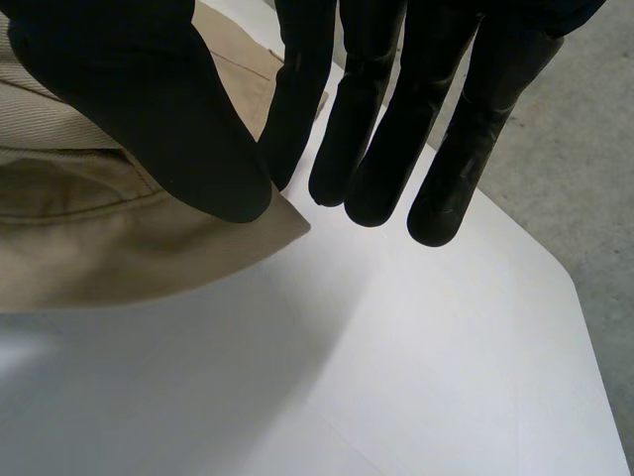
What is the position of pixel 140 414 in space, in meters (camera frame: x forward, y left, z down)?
(0.140, 0.063, 0.065)

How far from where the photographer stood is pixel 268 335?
0.638 ft

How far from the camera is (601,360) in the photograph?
2.156 feet

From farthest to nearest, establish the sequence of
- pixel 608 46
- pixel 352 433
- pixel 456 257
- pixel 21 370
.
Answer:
pixel 608 46 → pixel 456 257 → pixel 352 433 → pixel 21 370

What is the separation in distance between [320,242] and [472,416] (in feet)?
0.482

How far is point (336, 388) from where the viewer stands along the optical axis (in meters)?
0.197

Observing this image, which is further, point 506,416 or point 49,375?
point 506,416

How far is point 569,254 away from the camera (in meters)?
0.616

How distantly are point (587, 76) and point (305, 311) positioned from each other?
545mm

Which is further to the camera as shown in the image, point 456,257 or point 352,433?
point 456,257

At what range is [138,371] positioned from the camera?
0.489 feet

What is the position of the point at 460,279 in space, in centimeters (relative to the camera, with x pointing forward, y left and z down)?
(35.9, -13.5, 4.1)

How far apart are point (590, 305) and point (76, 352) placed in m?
0.734

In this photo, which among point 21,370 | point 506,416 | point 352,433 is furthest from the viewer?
point 506,416

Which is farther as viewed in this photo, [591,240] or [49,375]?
[591,240]

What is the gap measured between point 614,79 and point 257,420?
61.6cm

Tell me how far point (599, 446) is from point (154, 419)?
35.8 cm

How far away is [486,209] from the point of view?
57.2 centimetres

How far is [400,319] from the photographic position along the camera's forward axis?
26.5 centimetres

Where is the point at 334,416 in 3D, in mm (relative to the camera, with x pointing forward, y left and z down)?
(186, -10, 87)

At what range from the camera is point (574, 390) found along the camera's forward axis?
0.356 meters

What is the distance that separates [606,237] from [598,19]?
0.998 feet

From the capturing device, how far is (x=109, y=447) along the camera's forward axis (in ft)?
0.422
